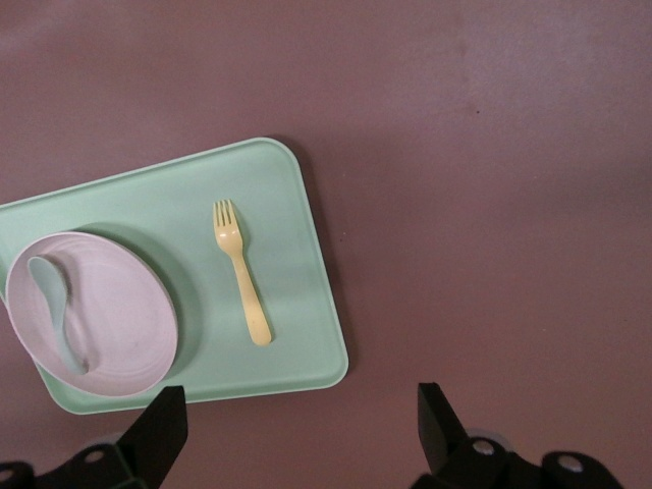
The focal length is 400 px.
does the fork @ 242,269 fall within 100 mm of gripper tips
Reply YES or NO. NO
